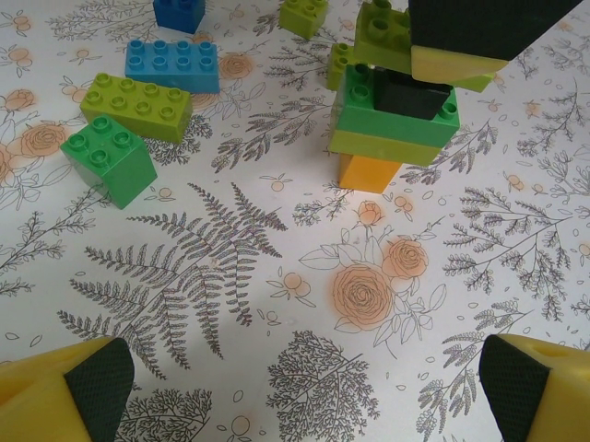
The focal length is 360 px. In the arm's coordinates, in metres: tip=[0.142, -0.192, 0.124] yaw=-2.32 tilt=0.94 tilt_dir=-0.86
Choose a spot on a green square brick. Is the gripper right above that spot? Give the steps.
Green square brick: at (109, 158)
Spot straight below the gripper: (271, 380)
Gap right in the picture: about -0.094 m
Gap up in the picture: about 0.107 m
Picture right, in the arm's axes = (cos(yaw), sin(yaw)) = (cos(-2.32), sin(-2.32)) = (-0.681, -0.732)
Picture up, in the arm's axes = (-sin(yaw), cos(yaw)) = (0.732, -0.681)
Move = gap right * picture right + gap up * picture up = -0.094 * (-0.681, -0.732) + 0.107 * (0.732, -0.681) = (0.142, -0.004) m
Target = tip + move = (0.142, -0.192) + (0.142, -0.004) = (0.284, -0.196) m
Distance to move = sqrt(0.142^2 + (-0.004)^2) = 0.142 m
Lined up (within 0.02 m)? 0.142 >= 0.02, so no
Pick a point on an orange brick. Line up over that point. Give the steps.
Orange brick: at (369, 172)
Spot straight below the gripper: (271, 380)
Gap right in the picture: about 0.057 m
Gap up in the picture: about 0.122 m
Picture right, in the arm's axes = (cos(yaw), sin(yaw)) = (cos(-2.32), sin(-2.32)) = (-0.681, -0.732)
Picture up, in the arm's axes = (-sin(yaw), cos(yaw)) = (0.732, -0.681)
Move = gap right * picture right + gap up * picture up = 0.057 * (-0.681, -0.732) + 0.122 * (0.732, -0.681) = (0.050, -0.125) m
Target = tip + move = (0.142, -0.192) + (0.050, -0.125) = (0.192, -0.317) m
Distance to move = sqrt(0.050^2 + (-0.125)^2) = 0.135 m
Lined up already (within 0.02 m)? 0.135 >= 0.02, so no
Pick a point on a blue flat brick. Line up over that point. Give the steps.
Blue flat brick: at (172, 66)
Spot straight below the gripper: (271, 380)
Gap right in the picture: about -0.078 m
Gap up in the picture: about 0.203 m
Picture right, in the arm's axes = (cos(yaw), sin(yaw)) = (cos(-2.32), sin(-2.32)) = (-0.681, -0.732)
Picture up, in the arm's axes = (-sin(yaw), cos(yaw)) = (0.732, -0.681)
Move = gap right * picture right + gap up * picture up = -0.078 * (-0.681, -0.732) + 0.203 * (0.732, -0.681) = (0.202, -0.081) m
Target = tip + move = (0.142, -0.192) + (0.202, -0.081) = (0.344, -0.273) m
Distance to move = sqrt(0.202^2 + (-0.081)^2) = 0.218 m
Lined up already (within 0.02 m)? 0.218 >= 0.02, so no
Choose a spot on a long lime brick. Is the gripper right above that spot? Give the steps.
Long lime brick: at (135, 106)
Spot straight below the gripper: (271, 380)
Gap right in the picture: about -0.095 m
Gap up in the picture: about 0.161 m
Picture right, in the arm's axes = (cos(yaw), sin(yaw)) = (cos(-2.32), sin(-2.32)) = (-0.681, -0.732)
Picture up, in the arm's axes = (-sin(yaw), cos(yaw)) = (0.732, -0.681)
Move = gap right * picture right + gap up * picture up = -0.095 * (-0.681, -0.732) + 0.161 * (0.732, -0.681) = (0.183, -0.040) m
Target = tip + move = (0.142, -0.192) + (0.183, -0.040) = (0.325, -0.232) m
Distance to move = sqrt(0.183^2 + (-0.040)^2) = 0.187 m
Lined up (within 0.02 m)? 0.187 >= 0.02, so no
